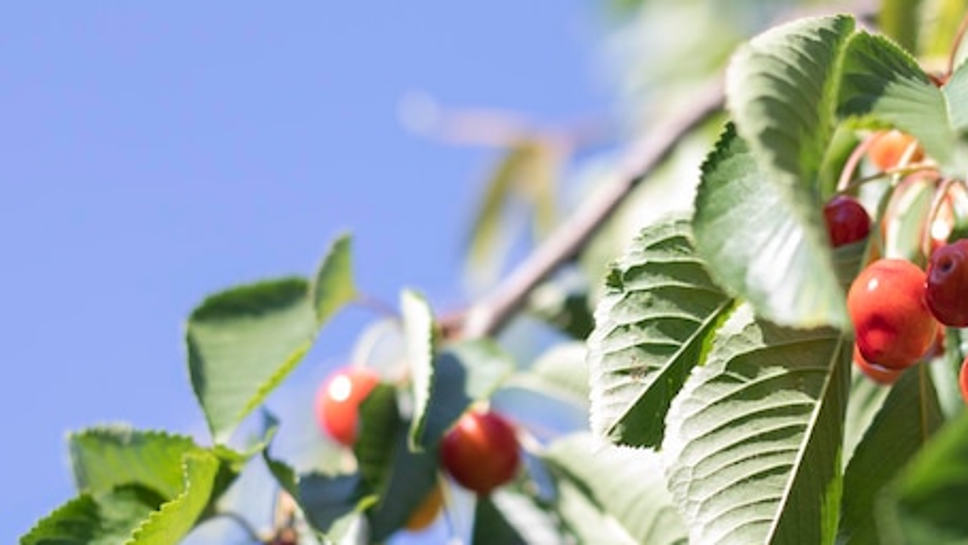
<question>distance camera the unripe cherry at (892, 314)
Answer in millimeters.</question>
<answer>About 429 millimetres.</answer>
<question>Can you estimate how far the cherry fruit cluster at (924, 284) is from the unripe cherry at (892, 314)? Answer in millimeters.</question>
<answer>About 9 millimetres.</answer>
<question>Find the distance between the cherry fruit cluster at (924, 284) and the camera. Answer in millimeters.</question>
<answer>About 434 millimetres.</answer>
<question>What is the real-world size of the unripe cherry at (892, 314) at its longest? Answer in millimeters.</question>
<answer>About 19 millimetres.</answer>
